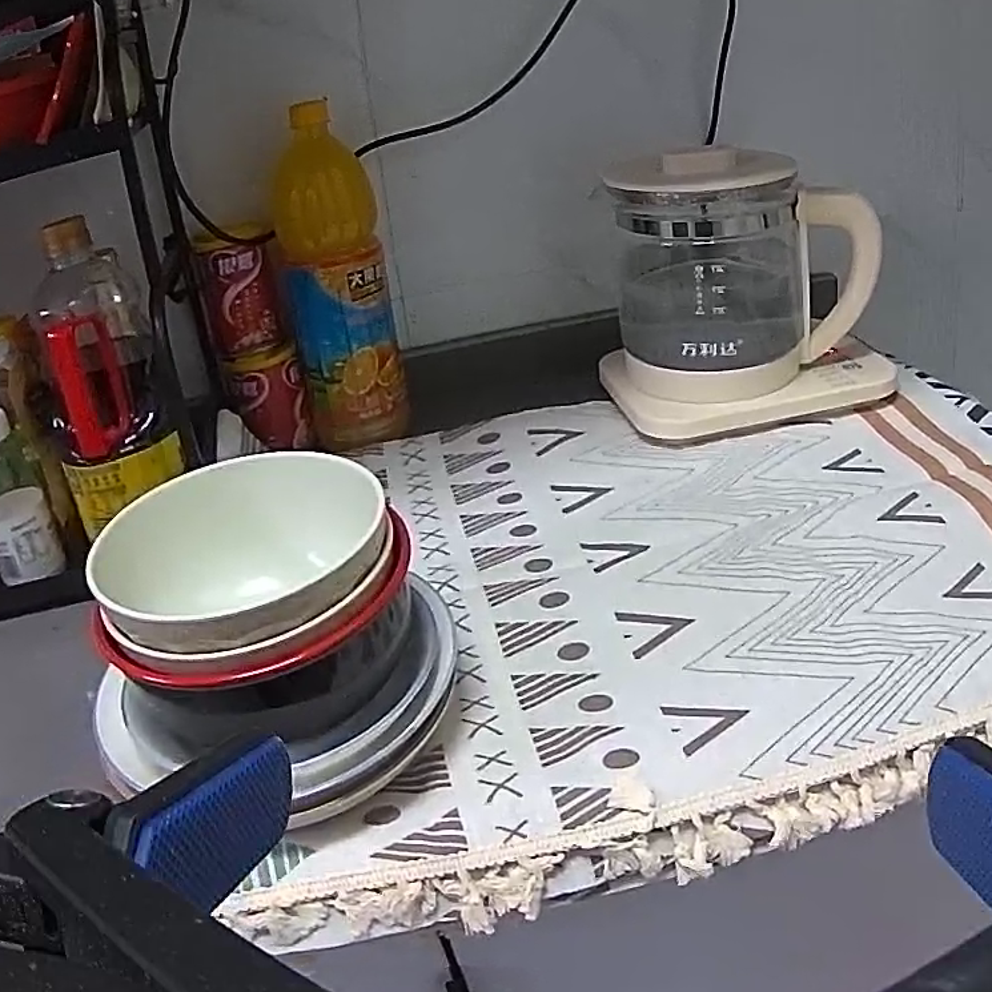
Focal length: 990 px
With the camera turning rightward, would whatever is at the centre of the current view leave the shot earlier or later than the red bowl at pixel column 336, row 635?
Answer:
later
Suppose a camera move to centre the red bowl at pixel column 336, row 635 is too large. Which side of centre will the red bowl at pixel column 336, row 635 end up on, right or left?
Answer:
right
